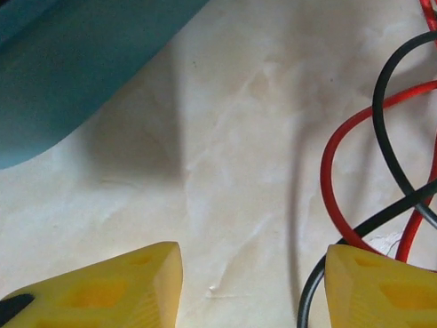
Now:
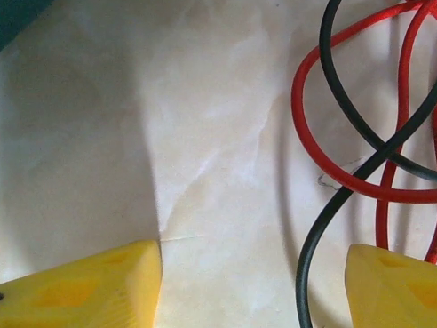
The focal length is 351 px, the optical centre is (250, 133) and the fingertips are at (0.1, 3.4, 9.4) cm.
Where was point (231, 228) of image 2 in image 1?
[278, 289]
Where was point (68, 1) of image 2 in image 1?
[147, 70]
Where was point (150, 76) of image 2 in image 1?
[213, 140]
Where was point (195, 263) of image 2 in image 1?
[244, 321]
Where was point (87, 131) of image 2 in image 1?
[155, 189]
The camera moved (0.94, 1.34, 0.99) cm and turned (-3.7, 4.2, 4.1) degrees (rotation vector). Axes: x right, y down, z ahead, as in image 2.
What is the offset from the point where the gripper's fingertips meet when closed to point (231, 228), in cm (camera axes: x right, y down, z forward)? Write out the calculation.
Same point in image 1: (278, 289)
Lens distortion: small
Corrected for the turn = (278, 289) rotated by (3.7, -4.2, -4.1) degrees = (262, 261)
Parallax in y = 261 - 228 = 33 px
Pixels from centre = 261 - 133 = 128 px
Depth = (focal length * move down - pixels from centre * move ahead) / parallax = (351 * 1.34 - 128 * 0.99) / 33 = (470.34 - 126.72) / 33 = 343.62 / 33 = 10.4 cm
Right of the camera = (x - centre x) * depth / focal length = (231 - 250) * 10.4 / 351 = -0.6 cm
Down from the camera = (y - centre y) * depth / focal length = (228 - 133) * 10.4 / 351 = 2.8 cm
From the fingertips = (right, down, depth) - fingertips = (-0.6, 2.8, 10.4) - (0.1, 3.4, 9.4) = (-0.7, -0.6, 1.0) cm
Would the fingertips close on that exact spot? maybe
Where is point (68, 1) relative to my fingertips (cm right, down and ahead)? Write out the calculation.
Same point in image 1: (147, 70)
Lens distortion: small
Corrected for the turn = (147, 70) rotated by (3.7, -4.2, -4.1) degrees = (112, 53)
Parallax in y = 53 - 1 = 52 px
Pixels from centre = 53 - 133 = -80 px
Depth = (focal length * move down - pixels from centre * move ahead) / parallax = (351 * 1.34 - (-80) * 0.99) / 52 = (470.34 - (-79.2)) / 52 = 549.54 / 52 = 10.6 cm
Right of the camera = (x - centre x) * depth / focal length = (68 - 250) * 10.6 / 351 = -5.5 cm
Down from the camera = (y - centre y) * depth / focal length = (1 - 133) * 10.6 / 351 = -4.0 cm
From the fingertips = (right, down, depth) - fingertips = (-5.5, -4.0, 10.6) - (0.1, 3.4, 9.4) = (-5.6, -7.4, 1.2) cm
Would the fingertips close on that exact spot? no
